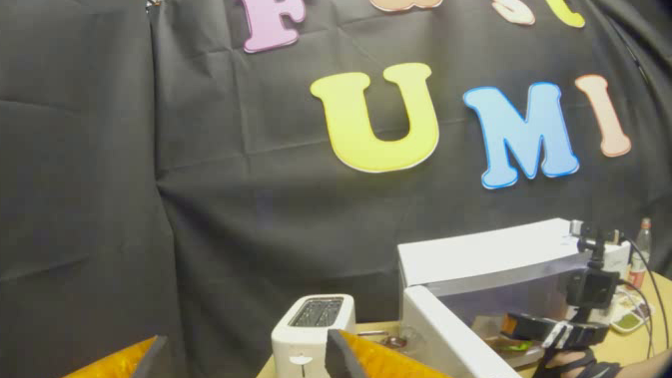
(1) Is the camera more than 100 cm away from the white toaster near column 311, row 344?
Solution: no
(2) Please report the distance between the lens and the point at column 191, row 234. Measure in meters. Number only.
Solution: 0.869
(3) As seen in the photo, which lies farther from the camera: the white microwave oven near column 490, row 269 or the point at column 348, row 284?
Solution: point at column 348, row 284
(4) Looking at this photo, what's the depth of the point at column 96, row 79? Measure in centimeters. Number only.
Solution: 66.7
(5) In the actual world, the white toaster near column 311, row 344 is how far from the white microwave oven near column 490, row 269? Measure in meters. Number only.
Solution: 0.334
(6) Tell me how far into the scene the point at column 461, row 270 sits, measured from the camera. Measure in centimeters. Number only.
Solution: 49.5
